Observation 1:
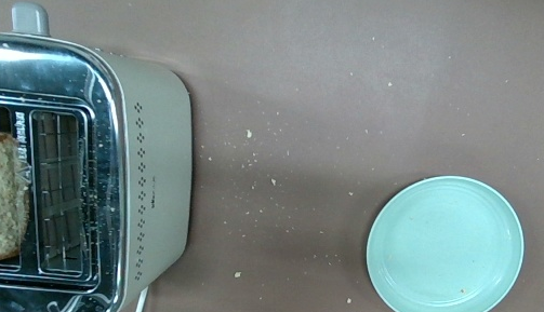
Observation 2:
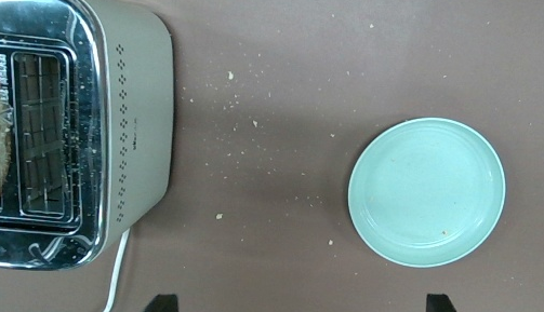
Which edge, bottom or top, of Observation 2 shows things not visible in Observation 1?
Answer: bottom
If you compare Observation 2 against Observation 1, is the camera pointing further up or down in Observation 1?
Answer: up
